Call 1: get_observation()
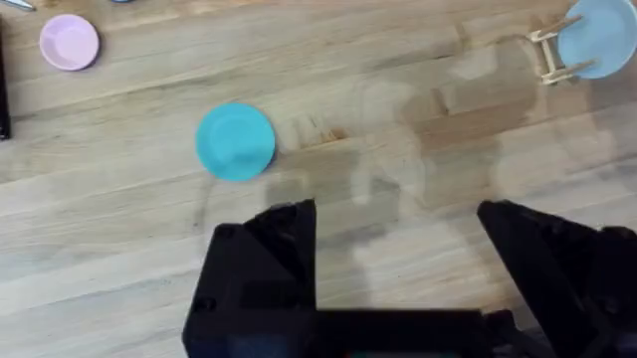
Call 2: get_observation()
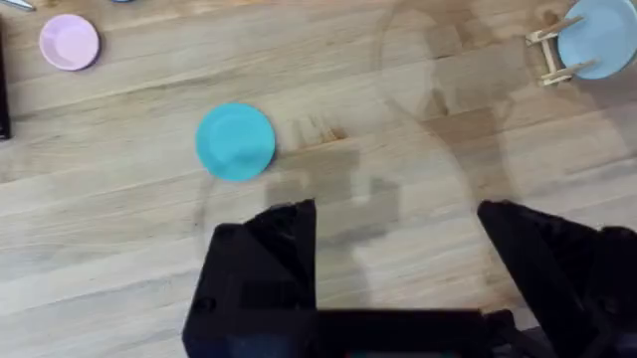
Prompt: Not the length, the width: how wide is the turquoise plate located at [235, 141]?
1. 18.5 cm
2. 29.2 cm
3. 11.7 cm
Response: 3.

